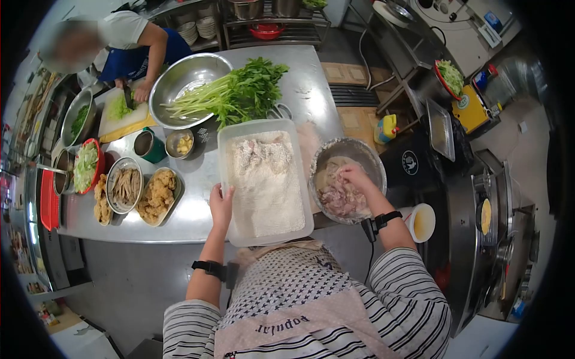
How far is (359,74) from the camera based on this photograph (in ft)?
5.531

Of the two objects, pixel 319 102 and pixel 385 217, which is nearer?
pixel 385 217

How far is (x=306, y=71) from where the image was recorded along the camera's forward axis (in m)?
0.734

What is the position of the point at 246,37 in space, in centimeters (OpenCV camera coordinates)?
(-37.6, -151.4, 162.2)

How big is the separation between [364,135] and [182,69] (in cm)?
152.9

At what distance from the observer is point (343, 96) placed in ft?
5.448

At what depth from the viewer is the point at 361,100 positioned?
1661mm

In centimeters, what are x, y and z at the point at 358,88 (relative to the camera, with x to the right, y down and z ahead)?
(82.9, -89.2, 168.2)

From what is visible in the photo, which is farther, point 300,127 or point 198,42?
point 198,42

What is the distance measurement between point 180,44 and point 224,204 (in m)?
0.948

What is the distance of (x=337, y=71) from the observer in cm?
166.8

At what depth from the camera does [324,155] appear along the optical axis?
0.616 meters

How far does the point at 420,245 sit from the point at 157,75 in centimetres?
239.4

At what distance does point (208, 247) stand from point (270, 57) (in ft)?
2.682

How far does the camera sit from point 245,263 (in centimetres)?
45.8

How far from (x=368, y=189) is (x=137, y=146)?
2.602 feet

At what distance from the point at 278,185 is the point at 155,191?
0.436m

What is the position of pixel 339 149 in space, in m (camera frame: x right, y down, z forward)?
(0.209, -0.084, 0.627)

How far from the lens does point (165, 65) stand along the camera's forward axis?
67.1 cm

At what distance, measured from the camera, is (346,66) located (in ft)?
5.542

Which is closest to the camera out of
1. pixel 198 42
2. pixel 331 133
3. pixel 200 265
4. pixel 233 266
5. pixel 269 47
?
pixel 200 265

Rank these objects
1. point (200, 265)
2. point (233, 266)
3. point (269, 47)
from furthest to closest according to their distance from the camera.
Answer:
point (269, 47) → point (233, 266) → point (200, 265)

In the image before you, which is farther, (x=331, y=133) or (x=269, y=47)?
(x=269, y=47)
